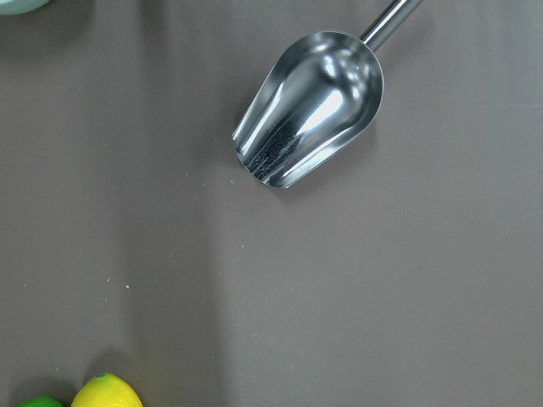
Distance between the spot at pixel <353, 256> and the metal scoop at <310, 105> please
Use a full sentence.
The distance from the spot at pixel <353, 256> to the metal scoop at <310, 105> is 14.7 centimetres.
What's the length of the vector from the spot at pixel <501, 372> to the spot at pixel <243, 55>? Use a full sentence.
The segment joining the spot at pixel <501, 372> and the spot at pixel <243, 55> has a length of 39.3 centimetres.
what is distance of the spot at pixel <8, 281> to the camera
Use a full sentence.
Along the camera's viewing axis, the spot at pixel <8, 281> is 38.2 centimetres out.
How far would I have to move to get from the spot at pixel <181, 337> to the spot at pixel <8, 281> in a straight line? Use a full sentence.
A string stretched from the spot at pixel <181, 337> to the spot at pixel <8, 281> would measure 17.8 centimetres.
Roughly how far is the spot at pixel <311, 389> from the spot at pixel <396, 75> in the actual scene? Use a full sentence.
As the crow flies, the spot at pixel <311, 389> to the spot at pixel <396, 75> is 31.3 centimetres.
What's the distance from my viewpoint to the metal scoop at <310, 105>? Use a full sentence.
The estimated depth of the metal scoop at <310, 105> from the camera is 34.9 centimetres.
